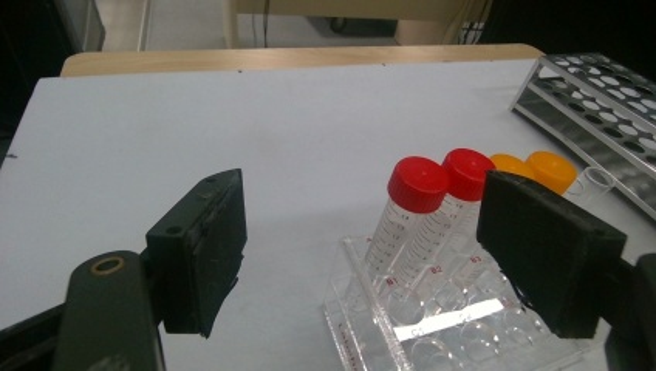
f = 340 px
Depth estimate for the surface at (245, 159), please. Measure in centimeters.
around 29.9 centimetres
Distance of the surface at (223, 74) from the lens in centimeters?
around 39.6 centimetres
Give me the depth of the surface at (76, 107). Measure in centimeters.
around 31.8 centimetres
How far away does the surface at (220, 22) sit from the point where this was shot in centimeters?
around 220.3 centimetres
10 centimetres — is the surface at (58, 286) closer than that to the camera?
nope
